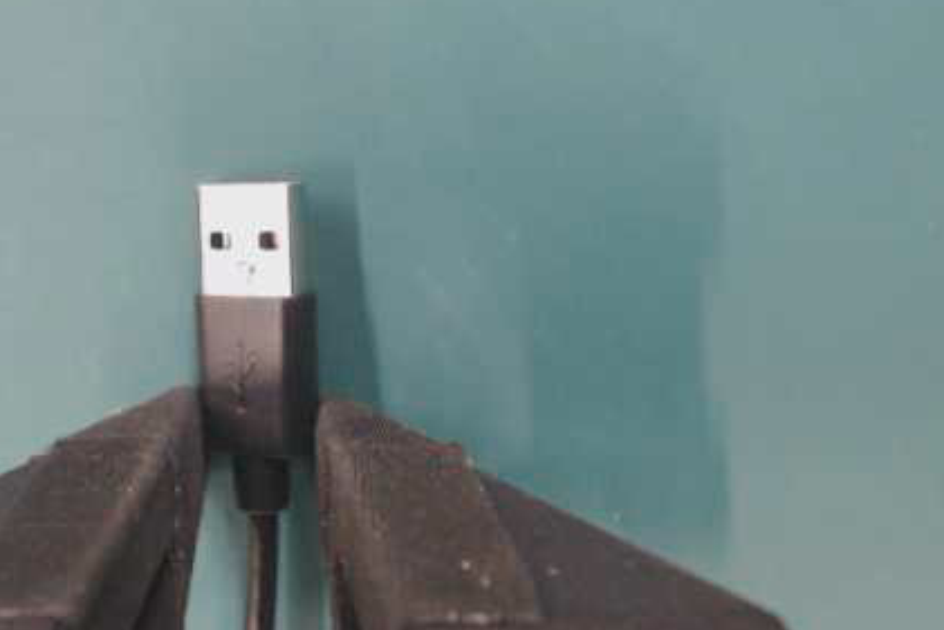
### The USB plug near (x=252, y=290) — real length? I need it in cm. Round it. Tell me briefly.
The true length of the USB plug near (x=252, y=290), not its pixel size, is 3cm.

### How far from the camera would you say the USB plug near (x=252, y=290) is? I need it in cm. Round it. Tell me briefly.
Measured from the camera, the USB plug near (x=252, y=290) is 18cm away.

### teleop here, will the USB plug near (x=252, y=290) fit between the pads at 3.6cm open? (Y/N)
Y.

